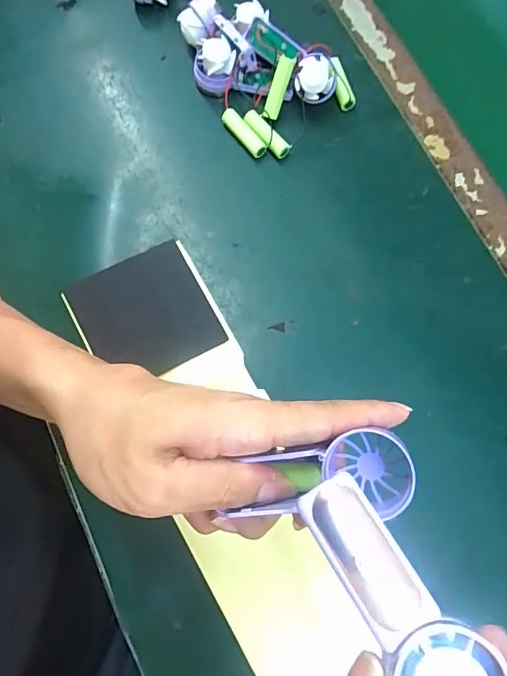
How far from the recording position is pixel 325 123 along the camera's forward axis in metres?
0.429

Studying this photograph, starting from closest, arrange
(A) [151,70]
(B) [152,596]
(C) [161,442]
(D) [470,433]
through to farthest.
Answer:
(C) [161,442] < (B) [152,596] < (D) [470,433] < (A) [151,70]

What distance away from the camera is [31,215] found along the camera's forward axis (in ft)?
1.272

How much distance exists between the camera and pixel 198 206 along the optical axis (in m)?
0.402

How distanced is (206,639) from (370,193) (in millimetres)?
377

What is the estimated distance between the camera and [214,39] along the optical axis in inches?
15.96

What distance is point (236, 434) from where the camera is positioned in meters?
0.195

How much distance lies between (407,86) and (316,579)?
0.451 m

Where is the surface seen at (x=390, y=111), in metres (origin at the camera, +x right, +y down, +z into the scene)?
(0.133, -0.219, 0.433)

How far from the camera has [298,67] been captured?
39.9 centimetres

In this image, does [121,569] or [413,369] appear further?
[413,369]

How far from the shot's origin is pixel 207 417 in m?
0.196

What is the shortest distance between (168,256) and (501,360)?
0.293 m

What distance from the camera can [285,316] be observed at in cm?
37.8

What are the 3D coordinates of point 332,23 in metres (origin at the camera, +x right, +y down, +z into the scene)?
(0.081, -0.321, 0.459)

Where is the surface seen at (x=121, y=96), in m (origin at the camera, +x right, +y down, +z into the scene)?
(-0.128, -0.234, 0.436)

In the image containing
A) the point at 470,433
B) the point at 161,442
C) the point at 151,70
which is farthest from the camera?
the point at 151,70

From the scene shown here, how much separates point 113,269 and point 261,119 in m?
0.196

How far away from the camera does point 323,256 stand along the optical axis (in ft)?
1.276

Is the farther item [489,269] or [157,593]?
[489,269]

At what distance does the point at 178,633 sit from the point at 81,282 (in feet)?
0.900

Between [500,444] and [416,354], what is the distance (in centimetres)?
9.7
